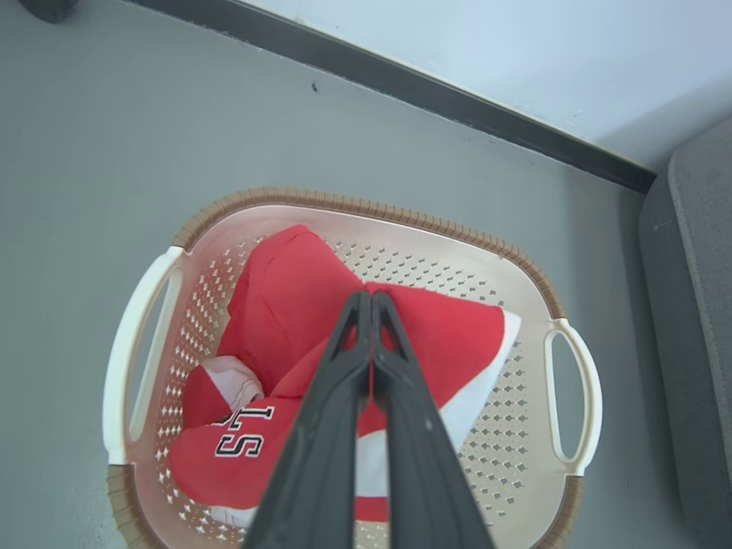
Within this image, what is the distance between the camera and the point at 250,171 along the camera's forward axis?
0.416m

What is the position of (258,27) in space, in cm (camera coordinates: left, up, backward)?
(12.9, 29.9, -45.4)

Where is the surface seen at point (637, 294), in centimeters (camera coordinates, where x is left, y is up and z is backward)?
(-41.4, -3.1, -55.5)

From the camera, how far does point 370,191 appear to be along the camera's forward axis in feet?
1.501

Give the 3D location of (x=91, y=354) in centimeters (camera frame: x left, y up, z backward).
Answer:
(23.8, -6.9, -31.4)

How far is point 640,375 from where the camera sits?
0.510 metres

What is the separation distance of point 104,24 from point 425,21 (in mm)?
365

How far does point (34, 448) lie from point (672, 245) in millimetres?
719

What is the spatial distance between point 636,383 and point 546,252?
0.732 ft

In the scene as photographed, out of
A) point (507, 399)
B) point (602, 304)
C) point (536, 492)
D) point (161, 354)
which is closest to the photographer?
point (161, 354)

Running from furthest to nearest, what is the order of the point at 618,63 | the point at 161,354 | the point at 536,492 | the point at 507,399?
the point at 618,63 > the point at 507,399 > the point at 536,492 > the point at 161,354

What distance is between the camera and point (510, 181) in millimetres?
542

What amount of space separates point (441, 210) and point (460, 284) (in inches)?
6.23

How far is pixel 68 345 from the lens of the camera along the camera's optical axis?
0.310 meters

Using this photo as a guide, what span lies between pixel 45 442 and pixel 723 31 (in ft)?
2.529

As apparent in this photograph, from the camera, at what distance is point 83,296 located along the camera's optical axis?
326mm

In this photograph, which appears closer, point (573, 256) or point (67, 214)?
point (67, 214)

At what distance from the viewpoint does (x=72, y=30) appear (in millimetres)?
402

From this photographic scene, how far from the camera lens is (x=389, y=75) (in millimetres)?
492

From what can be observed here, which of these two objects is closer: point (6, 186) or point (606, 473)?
point (6, 186)

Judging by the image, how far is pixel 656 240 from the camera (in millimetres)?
505

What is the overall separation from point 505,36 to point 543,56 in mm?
57

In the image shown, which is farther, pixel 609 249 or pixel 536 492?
pixel 609 249
